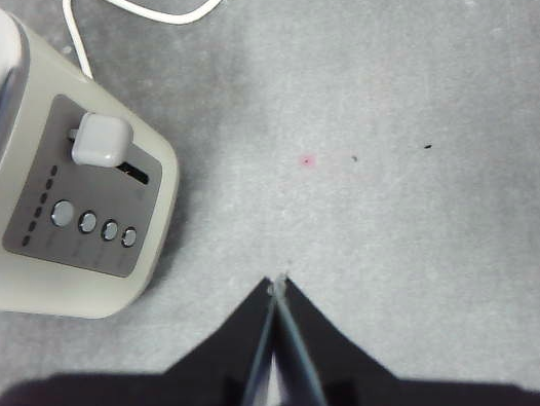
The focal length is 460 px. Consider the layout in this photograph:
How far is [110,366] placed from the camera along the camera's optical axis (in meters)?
0.35

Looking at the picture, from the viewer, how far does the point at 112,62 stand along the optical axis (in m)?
0.43

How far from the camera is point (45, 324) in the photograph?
0.38 m

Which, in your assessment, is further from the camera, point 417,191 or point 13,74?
point 417,191

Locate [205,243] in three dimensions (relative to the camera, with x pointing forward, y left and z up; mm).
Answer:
(357, 49, -31)

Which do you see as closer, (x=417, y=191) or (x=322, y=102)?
(x=417, y=191)

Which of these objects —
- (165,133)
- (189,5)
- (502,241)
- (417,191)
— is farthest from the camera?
(189,5)

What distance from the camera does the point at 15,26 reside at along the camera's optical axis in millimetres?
229

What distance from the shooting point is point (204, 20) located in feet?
1.36

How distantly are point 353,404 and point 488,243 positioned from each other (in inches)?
10.90

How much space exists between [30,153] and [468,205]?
0.868 feet

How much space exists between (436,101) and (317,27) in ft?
0.39

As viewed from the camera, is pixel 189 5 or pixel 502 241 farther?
pixel 189 5

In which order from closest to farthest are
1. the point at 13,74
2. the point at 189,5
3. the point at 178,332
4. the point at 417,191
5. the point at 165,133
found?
1. the point at 13,74
2. the point at 417,191
3. the point at 178,332
4. the point at 165,133
5. the point at 189,5

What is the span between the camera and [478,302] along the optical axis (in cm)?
29.3

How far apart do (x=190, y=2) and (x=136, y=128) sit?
17.9cm

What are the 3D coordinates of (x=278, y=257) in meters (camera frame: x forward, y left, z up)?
(0.338, -0.006, -0.040)

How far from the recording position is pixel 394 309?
0.31 m

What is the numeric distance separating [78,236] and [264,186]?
142 millimetres

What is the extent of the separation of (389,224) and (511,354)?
108mm

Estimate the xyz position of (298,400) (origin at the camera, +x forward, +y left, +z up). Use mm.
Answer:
(96, -6, -41)

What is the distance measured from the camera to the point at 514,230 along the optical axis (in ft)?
0.98

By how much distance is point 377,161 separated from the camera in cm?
33.7
